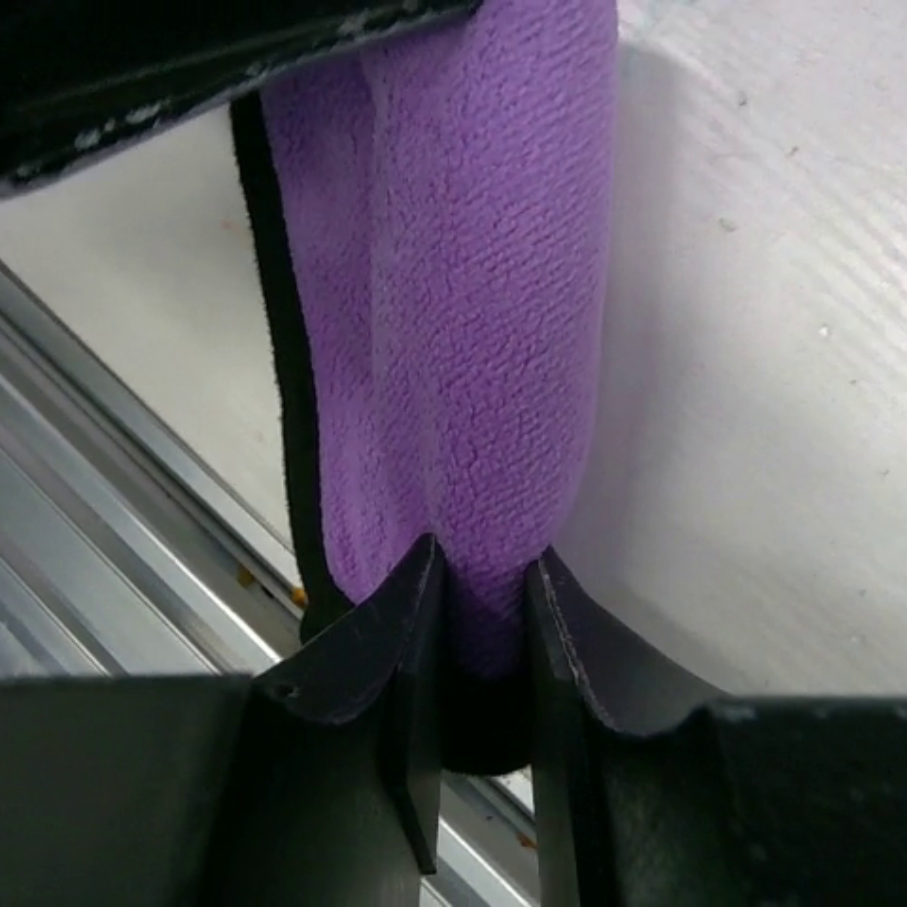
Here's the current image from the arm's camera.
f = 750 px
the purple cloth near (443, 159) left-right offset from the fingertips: left 0.6 centimeters
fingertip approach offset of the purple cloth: 2.8 centimeters
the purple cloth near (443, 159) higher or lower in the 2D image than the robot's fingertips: higher
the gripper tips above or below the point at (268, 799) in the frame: above
